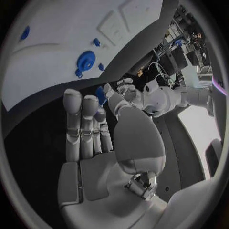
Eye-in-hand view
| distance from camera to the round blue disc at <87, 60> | 14.9 cm. |
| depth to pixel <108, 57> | 23.2 cm. |
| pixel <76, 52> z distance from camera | 11.7 cm. |
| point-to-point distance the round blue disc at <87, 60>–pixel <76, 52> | 3.7 cm. |
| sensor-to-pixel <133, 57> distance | 38.0 cm. |
